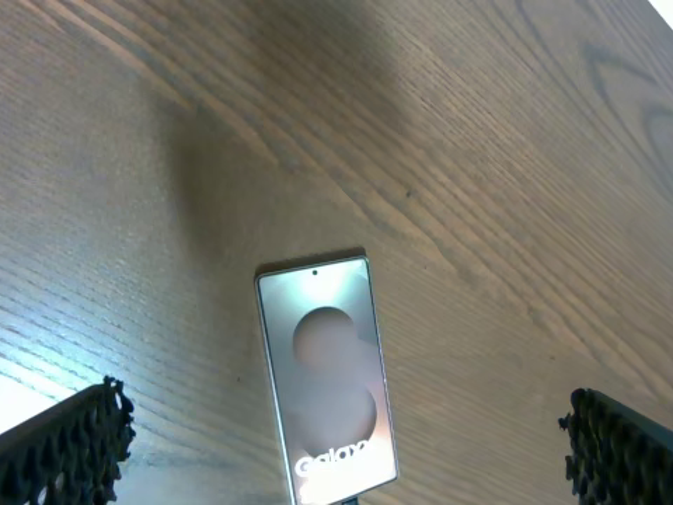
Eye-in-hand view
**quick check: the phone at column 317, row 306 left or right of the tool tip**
Left

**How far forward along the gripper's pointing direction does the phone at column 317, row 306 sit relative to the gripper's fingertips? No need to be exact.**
18 cm

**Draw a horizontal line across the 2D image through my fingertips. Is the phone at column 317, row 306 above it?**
Yes

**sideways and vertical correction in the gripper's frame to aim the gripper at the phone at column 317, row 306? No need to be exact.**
3 cm left; 9 cm down

